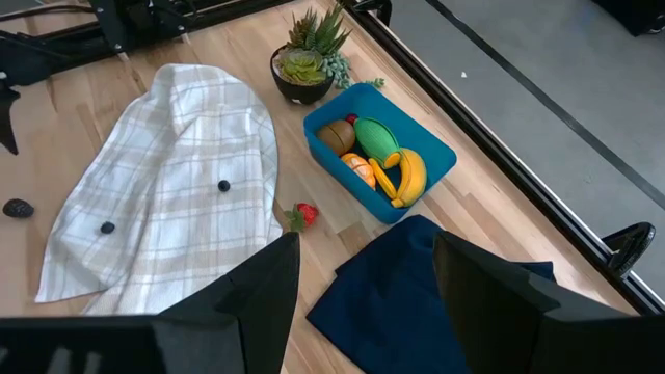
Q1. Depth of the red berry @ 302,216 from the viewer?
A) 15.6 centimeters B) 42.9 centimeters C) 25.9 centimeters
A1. B

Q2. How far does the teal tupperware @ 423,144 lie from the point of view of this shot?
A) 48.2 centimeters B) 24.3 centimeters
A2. A

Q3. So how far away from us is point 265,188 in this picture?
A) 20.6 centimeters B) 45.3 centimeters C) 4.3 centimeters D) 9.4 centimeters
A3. B

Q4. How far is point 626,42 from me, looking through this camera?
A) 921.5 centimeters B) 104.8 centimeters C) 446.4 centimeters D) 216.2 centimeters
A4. D

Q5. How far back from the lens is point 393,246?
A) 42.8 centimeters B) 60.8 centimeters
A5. A

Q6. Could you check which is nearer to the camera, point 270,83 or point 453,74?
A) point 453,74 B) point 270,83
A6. B

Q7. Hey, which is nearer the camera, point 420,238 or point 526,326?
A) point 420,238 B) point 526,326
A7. B

